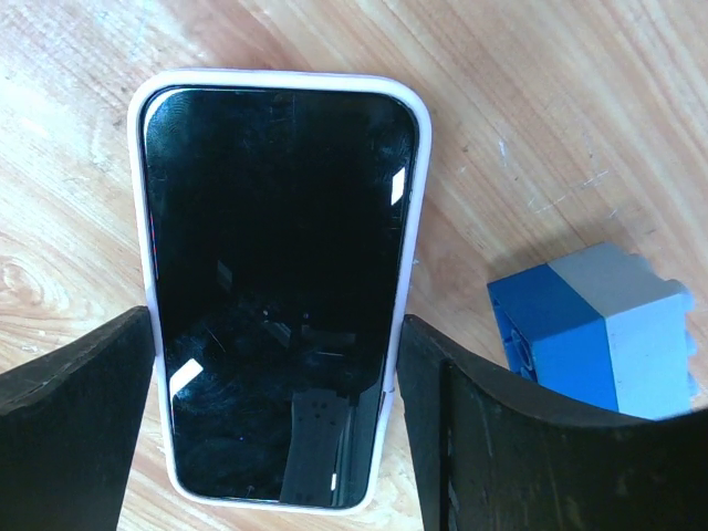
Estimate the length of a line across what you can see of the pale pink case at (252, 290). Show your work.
Real size ≈ 7.4 cm
Edges: (145, 286), (407, 297)
Size in pixels = √((407 − 145)² + (297 − 286)²) = 262 px
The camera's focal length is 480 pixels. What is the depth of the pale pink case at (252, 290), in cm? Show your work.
Depth = focal length × real size ÷ size in pixels = 480 × 7.4 ÷ 262 = 13.6 cm
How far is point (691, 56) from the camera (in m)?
0.122
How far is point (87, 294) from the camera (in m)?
0.151
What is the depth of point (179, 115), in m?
0.115
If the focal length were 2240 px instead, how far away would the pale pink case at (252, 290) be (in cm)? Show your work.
Depth = focal length × real size ÷ size in pixels = 2240 × 7.4 ÷ 262 = 63.3 cm
